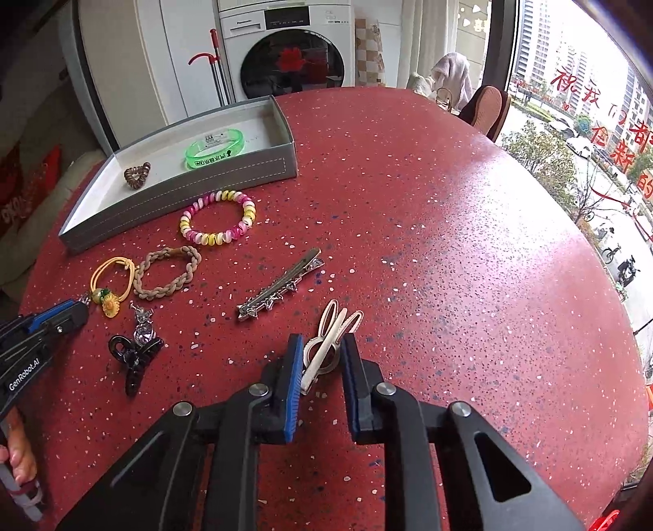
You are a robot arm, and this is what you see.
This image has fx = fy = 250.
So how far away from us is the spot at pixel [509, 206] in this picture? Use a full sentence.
The image puts the spot at pixel [509, 206] at a depth of 195 mm.
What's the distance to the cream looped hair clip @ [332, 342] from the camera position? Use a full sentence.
Looking through the camera, the cream looped hair clip @ [332, 342] is about 131 mm away.
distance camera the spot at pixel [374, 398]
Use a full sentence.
The depth of the spot at pixel [374, 398] is 72 mm.
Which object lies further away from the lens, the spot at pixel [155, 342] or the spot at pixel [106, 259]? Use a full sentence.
Of the spot at pixel [155, 342] and the spot at pixel [106, 259], the more distant from the viewpoint is the spot at pixel [106, 259].
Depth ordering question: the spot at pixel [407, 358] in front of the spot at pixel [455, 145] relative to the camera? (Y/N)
Y.
